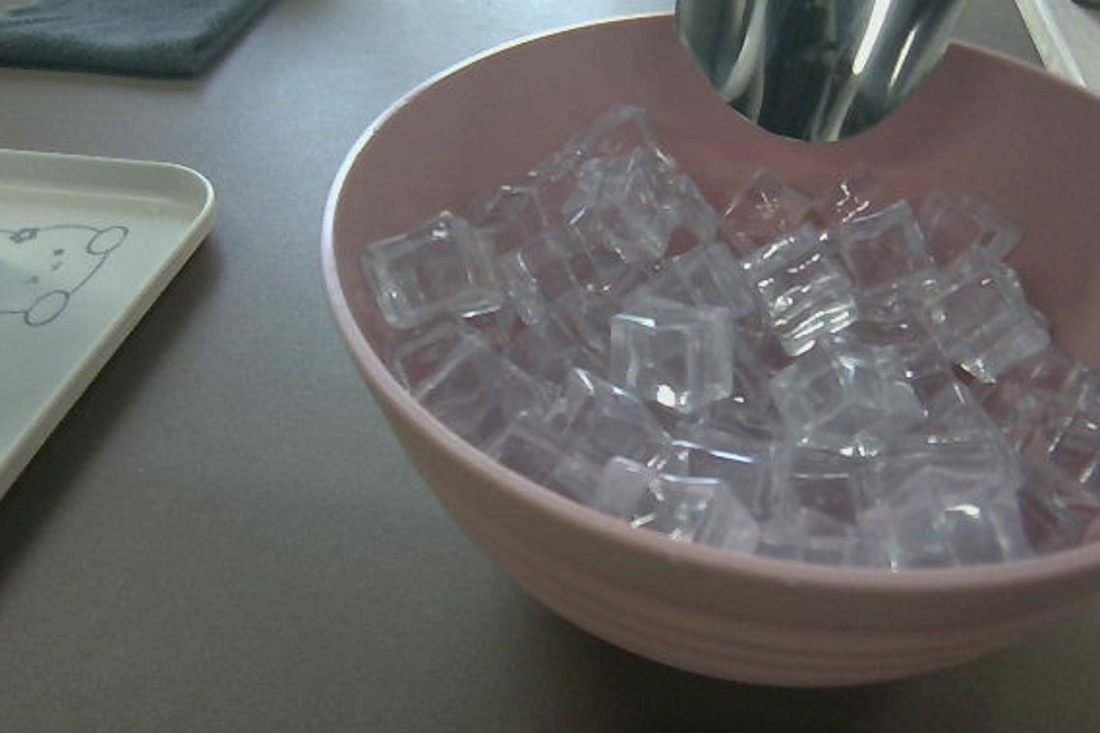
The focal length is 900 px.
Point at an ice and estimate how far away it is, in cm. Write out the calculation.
Location: (432, 271)
Edge pixels: (416, 230), (447, 313)
Size in pixels = √((447 - 416)² + (313 - 230)²) = 89 px
True size ≈ 2.0 cm
Distance from the camera = focal length × true size / size in pixels = 900 × 2.0 / 89 = 20.2 cm
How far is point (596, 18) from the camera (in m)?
0.50
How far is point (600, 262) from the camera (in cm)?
23.5
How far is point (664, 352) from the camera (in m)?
0.21
